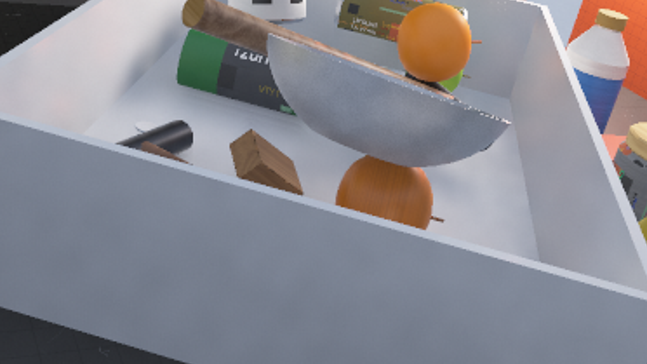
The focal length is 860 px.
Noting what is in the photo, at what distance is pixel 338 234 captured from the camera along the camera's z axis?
1.504ft

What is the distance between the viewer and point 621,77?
2.956 ft

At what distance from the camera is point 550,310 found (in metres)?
0.461

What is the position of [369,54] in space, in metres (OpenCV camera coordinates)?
(0.055, -0.153, 1.029)

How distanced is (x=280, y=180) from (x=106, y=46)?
0.191 meters

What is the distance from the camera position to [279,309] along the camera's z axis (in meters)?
0.484

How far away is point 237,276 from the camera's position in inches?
18.84

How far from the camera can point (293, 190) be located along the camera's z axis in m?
0.667

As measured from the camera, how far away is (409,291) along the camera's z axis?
1.535 feet

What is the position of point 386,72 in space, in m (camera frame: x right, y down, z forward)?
(0.055, -0.096, 0.748)

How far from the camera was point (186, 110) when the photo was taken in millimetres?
797

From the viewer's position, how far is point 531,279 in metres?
0.455

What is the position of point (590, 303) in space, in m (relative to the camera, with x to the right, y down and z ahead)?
(0.135, 0.061, 0.456)
